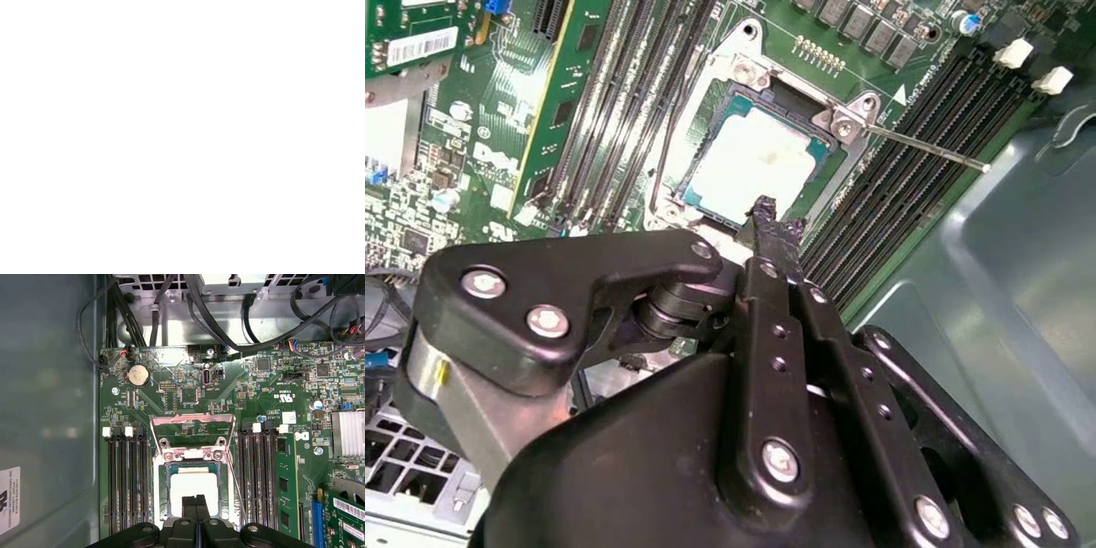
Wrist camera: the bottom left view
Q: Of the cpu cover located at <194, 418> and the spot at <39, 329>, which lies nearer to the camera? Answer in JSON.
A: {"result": "spot at <39, 329>"}
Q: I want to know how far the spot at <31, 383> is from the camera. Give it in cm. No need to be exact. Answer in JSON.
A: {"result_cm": 13}
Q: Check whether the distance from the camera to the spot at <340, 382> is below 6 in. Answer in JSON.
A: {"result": false}
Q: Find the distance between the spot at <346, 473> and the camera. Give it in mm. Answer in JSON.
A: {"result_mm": 213}
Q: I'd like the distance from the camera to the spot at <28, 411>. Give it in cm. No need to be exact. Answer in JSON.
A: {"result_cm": 12}
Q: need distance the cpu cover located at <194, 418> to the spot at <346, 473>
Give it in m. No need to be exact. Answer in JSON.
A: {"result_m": 0.15}
